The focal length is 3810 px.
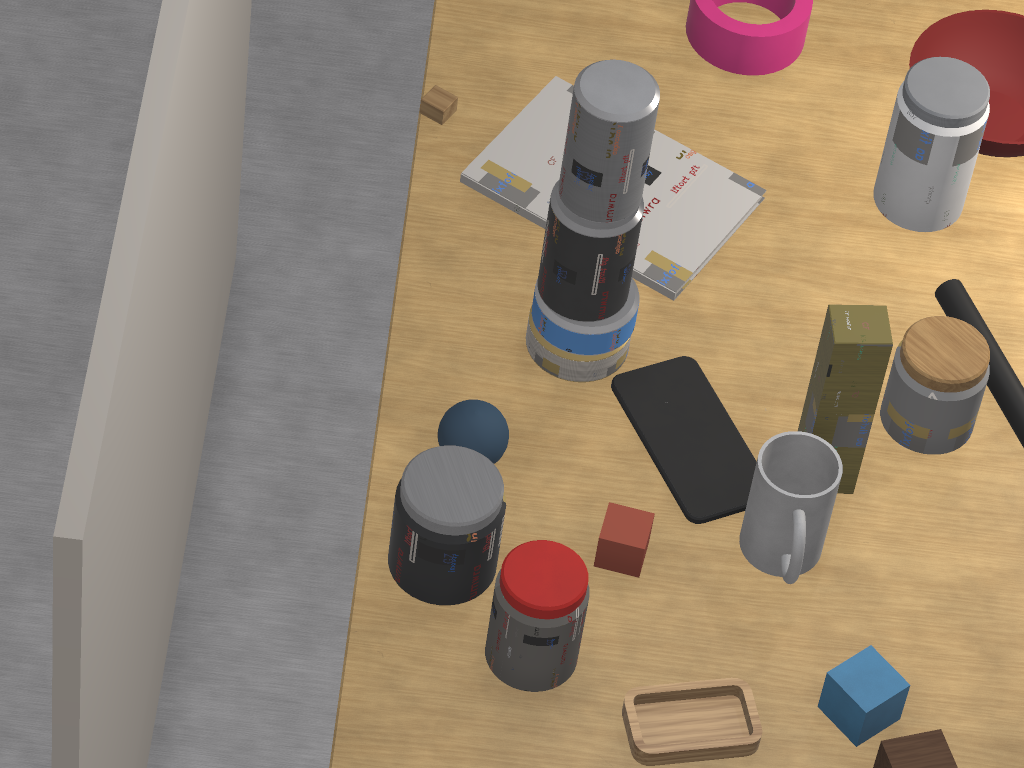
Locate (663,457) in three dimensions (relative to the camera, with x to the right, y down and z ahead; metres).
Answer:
(0.121, 0.059, 3.048)

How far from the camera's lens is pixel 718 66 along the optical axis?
334.7 centimetres

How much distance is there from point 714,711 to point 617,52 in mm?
706

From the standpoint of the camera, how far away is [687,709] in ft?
9.509

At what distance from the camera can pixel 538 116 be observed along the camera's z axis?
3.274 m

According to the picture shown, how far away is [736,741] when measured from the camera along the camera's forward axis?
112.88 inches

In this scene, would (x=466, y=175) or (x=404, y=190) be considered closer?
(x=466, y=175)

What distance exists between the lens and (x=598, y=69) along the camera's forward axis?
2906 mm

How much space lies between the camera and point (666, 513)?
3.022m

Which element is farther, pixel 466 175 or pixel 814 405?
pixel 466 175

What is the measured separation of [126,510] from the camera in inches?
115.00

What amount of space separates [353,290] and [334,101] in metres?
0.273

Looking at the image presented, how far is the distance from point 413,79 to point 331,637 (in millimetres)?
763

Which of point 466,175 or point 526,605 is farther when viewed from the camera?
point 466,175

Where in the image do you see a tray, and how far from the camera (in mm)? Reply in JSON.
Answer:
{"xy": [691, 721], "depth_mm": 2892}

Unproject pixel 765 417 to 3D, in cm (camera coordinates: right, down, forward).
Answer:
(20.6, 2.7, 309.6)

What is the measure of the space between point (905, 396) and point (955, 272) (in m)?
0.212

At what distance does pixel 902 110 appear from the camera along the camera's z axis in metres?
3.160
